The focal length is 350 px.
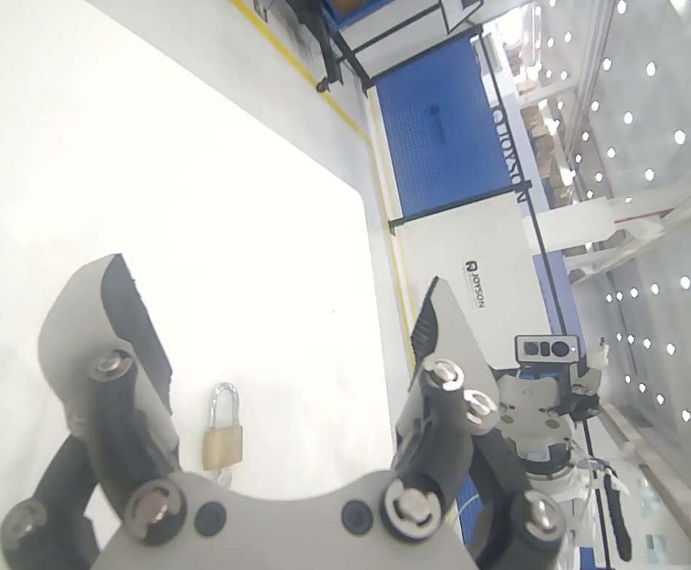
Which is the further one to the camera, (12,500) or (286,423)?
(286,423)

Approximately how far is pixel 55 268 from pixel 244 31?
81.55 inches

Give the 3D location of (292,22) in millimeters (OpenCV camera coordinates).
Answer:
(-357, -1837, 2335)

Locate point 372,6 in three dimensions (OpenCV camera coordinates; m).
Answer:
(0.217, -2.121, 2.603)

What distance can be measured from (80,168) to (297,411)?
0.364 metres

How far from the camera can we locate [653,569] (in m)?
4.011

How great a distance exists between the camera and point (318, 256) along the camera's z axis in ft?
1.897

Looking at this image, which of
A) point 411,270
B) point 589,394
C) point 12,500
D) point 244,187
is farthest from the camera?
point 411,270

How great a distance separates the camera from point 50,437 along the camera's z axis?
19.4cm

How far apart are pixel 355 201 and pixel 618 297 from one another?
649.2 centimetres

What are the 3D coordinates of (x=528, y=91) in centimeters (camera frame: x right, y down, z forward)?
(255.3, -270.0, 506.7)

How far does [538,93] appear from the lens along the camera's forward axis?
5.039 m

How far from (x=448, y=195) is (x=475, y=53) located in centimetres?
127.6

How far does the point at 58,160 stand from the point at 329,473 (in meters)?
0.500

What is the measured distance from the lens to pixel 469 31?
303.2 centimetres

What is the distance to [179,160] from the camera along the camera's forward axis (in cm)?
33.5

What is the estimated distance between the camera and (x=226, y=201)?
39.2cm

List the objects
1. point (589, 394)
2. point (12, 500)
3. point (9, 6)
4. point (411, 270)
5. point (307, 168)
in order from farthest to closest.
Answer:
point (411, 270), point (307, 168), point (589, 394), point (9, 6), point (12, 500)

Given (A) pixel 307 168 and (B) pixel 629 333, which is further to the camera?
(B) pixel 629 333

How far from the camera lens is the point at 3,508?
0.165 metres

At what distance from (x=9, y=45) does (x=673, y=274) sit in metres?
6.399

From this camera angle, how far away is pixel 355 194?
78.9 centimetres

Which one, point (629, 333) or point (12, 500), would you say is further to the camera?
point (629, 333)
